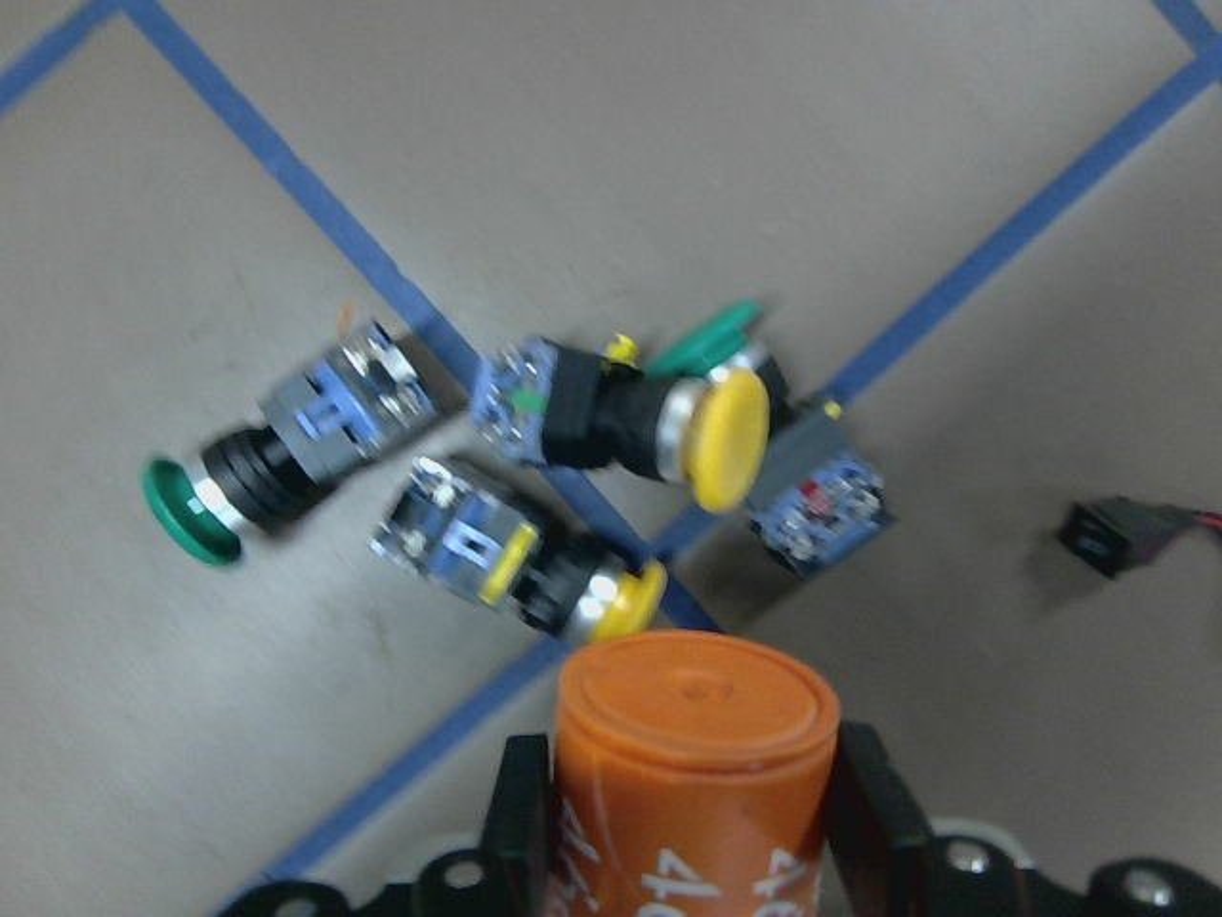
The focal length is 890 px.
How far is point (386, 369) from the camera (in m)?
0.237
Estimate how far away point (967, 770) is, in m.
0.281
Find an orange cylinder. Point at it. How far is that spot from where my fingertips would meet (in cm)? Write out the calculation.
Where the fingertips would meet: at (684, 779), depth ≈ 16.0 cm
Orange cylinder: at (694, 736), depth ≈ 12.8 cm
Ahead = object depth - fingertip depth = 12.8 - 16.0 = -3.2 cm
Right of the fingertips ≈ -0.1 cm
Down from the fingertips ≈ -1.8 cm
Straight-line distance = √(ahead² + right² + down²) = √((-3.2)² + (-0.1)² + (-1.8)²) = 3.7 cm
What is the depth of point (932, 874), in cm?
10.8
